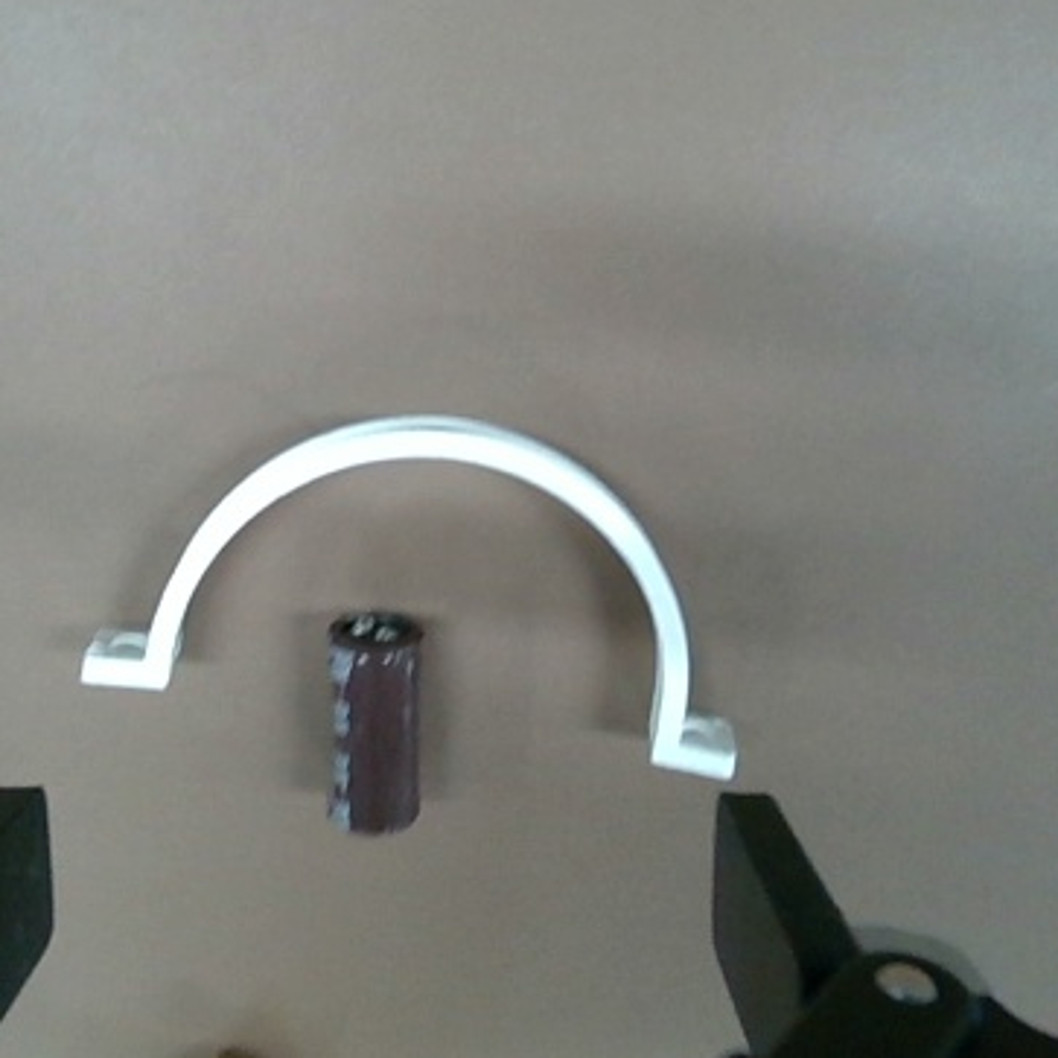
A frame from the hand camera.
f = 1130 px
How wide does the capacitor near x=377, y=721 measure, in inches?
About 1.0 inches.
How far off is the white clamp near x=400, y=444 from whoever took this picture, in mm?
About 318 millimeters.
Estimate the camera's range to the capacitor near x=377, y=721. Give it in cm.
About 33.4 centimeters.
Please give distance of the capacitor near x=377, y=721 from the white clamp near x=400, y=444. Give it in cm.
About 8.4 centimeters.
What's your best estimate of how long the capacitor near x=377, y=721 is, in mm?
About 67 millimeters.
